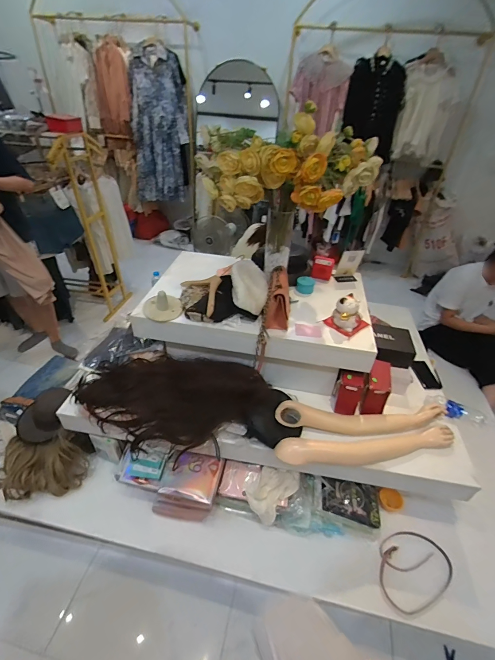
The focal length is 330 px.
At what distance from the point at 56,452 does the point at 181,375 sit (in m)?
0.582

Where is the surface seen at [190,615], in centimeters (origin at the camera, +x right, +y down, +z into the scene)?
(-20.8, 103.5, 120.6)

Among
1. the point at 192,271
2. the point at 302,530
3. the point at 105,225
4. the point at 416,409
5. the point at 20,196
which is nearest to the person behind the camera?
the point at 302,530

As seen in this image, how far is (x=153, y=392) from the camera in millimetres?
1142

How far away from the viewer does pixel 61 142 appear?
1866 mm

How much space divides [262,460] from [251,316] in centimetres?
51.6

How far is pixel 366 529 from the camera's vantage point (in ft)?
3.750

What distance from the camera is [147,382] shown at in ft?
3.775

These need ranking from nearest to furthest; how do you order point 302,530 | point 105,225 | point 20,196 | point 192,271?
point 302,530
point 192,271
point 20,196
point 105,225

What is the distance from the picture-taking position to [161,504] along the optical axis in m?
1.164

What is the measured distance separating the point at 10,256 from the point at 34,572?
1.422 meters

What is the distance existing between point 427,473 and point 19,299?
91.15 inches

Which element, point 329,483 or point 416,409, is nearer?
point 329,483

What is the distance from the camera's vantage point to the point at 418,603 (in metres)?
1.028

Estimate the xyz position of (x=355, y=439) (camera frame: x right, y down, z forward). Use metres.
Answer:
(0.370, 0.375, 1.133)

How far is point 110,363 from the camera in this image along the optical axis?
1340 mm

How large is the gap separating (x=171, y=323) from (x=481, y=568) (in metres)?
1.335

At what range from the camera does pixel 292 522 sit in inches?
45.74

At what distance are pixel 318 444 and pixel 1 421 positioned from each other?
5.471 feet

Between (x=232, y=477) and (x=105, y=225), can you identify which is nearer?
(x=232, y=477)

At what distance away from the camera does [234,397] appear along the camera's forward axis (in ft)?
3.725

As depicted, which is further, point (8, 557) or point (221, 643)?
point (8, 557)

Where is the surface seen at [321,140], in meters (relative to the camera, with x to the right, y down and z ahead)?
(0.196, -0.501, 0.871)
